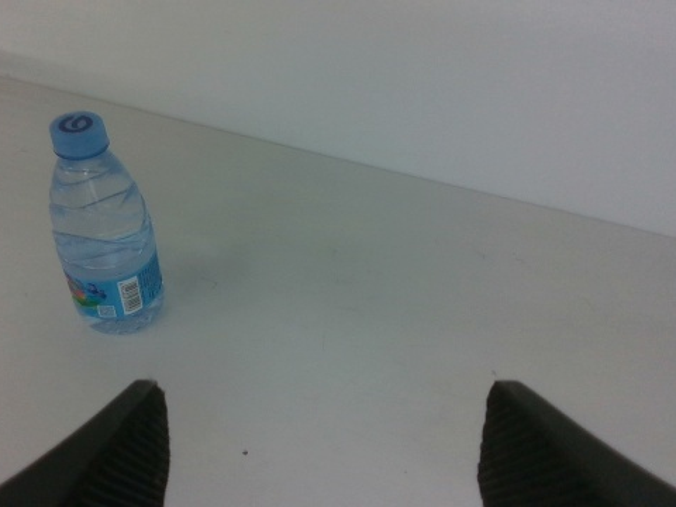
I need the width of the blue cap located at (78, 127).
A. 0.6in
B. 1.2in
B
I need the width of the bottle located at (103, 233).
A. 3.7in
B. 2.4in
B
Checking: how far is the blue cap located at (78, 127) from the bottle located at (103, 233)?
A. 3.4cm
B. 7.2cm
B
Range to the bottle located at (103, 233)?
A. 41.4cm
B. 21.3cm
A
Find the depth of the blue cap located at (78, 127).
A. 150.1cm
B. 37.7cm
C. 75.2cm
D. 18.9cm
B
